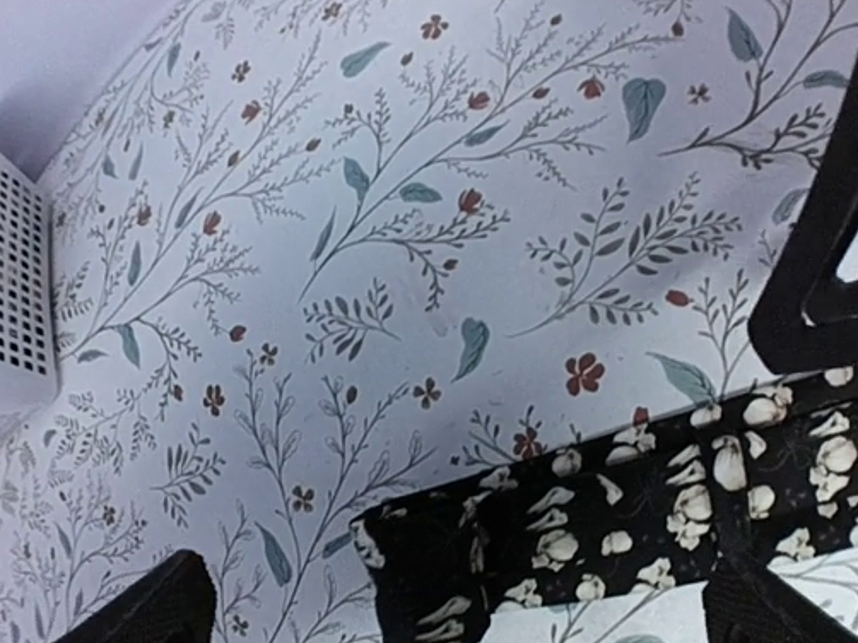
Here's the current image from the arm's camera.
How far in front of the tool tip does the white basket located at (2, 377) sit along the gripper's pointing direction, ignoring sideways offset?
18.3 cm
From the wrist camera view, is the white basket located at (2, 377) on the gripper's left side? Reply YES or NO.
YES
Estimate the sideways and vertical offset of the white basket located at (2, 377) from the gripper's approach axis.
left: 29.8 cm; down: 8.9 cm
